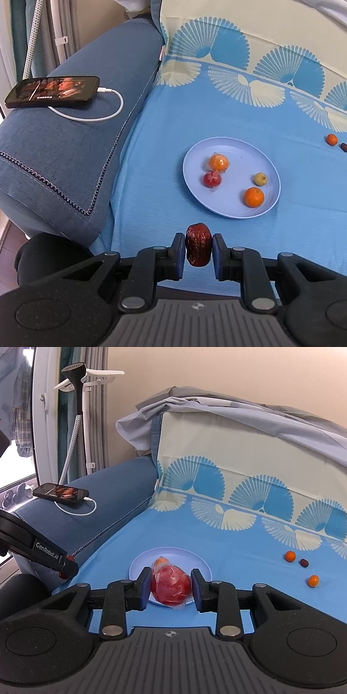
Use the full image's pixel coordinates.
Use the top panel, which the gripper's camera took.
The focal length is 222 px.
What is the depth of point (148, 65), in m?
0.524
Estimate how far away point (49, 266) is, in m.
0.242
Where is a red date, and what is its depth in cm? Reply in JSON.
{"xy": [198, 244], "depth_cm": 13.1}
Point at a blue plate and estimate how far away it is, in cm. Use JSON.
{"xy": [266, 161], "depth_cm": 46.9}
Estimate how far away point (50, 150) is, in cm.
24.1
